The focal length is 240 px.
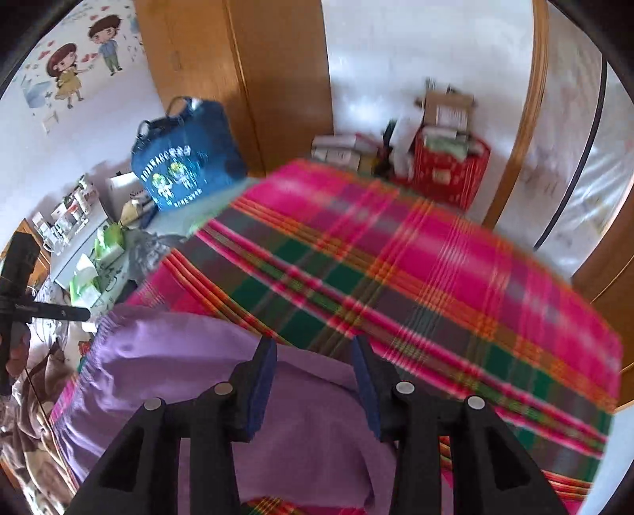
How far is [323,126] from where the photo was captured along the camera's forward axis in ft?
3.699

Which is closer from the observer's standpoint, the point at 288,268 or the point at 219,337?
the point at 219,337

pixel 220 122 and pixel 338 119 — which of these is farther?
pixel 338 119

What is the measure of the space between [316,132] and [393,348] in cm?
123.2

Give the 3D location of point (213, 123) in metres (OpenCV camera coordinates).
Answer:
(-0.266, -0.406, 0.504)

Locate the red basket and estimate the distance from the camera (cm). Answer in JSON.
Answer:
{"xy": [448, 166], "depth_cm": 72.8}

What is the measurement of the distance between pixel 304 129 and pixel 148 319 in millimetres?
1136

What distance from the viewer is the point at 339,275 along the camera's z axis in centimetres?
27.4

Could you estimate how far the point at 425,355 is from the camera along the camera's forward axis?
211 mm

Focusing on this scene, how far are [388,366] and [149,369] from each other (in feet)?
0.861

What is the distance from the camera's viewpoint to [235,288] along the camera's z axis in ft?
0.909

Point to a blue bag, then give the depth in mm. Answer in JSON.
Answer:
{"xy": [186, 159], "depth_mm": 508}

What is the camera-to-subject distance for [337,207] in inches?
13.41

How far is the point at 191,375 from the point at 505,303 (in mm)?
365

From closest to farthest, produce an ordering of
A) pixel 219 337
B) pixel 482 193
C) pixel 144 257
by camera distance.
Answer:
pixel 219 337 < pixel 144 257 < pixel 482 193

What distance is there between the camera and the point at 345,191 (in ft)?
1.184

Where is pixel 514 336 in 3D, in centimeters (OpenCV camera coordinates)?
(23.1, 6.8, 20.3)

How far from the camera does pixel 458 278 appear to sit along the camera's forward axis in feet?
0.836

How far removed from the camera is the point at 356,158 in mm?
1043
